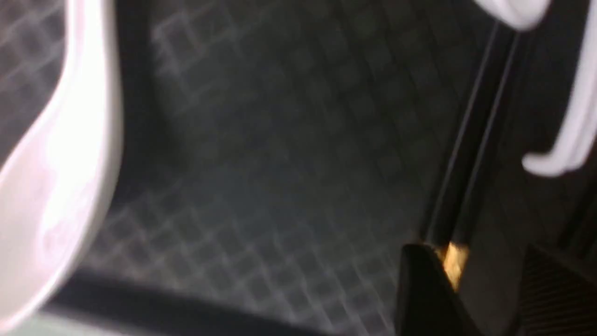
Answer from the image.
Question: What's the z-distance of the tray floor located at x=280, y=163 from the camera?
Answer: 137 mm

Question: From where this photo was taken, how far away is point x=518, y=147?
Answer: 134 mm

Question: Would point x=443, y=294 be farther from the viewpoint than point x=496, y=87?
Answer: no

Question: How far is point x=62, y=255 from me, looking through this camera?
Answer: 144 mm

Question: So how far away from us is point x=585, y=34 in this picture?
Answer: 123 mm

